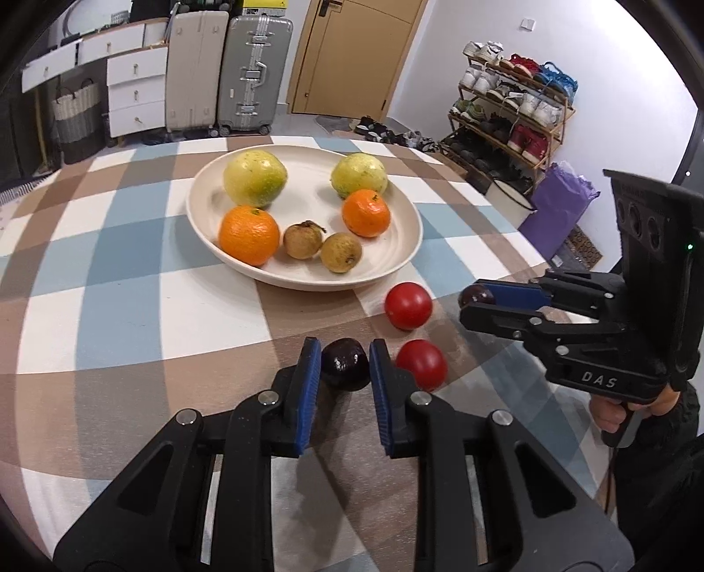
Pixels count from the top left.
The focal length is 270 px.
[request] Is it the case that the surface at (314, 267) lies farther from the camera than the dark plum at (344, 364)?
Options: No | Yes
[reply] Yes
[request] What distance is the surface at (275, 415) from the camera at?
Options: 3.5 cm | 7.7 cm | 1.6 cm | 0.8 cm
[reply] 7.7 cm
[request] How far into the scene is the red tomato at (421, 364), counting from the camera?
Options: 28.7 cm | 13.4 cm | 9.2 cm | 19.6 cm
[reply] 13.4 cm
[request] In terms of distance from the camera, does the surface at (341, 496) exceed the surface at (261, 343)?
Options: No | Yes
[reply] No
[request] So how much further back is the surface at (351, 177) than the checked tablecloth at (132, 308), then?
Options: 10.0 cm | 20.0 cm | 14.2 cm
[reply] 10.0 cm
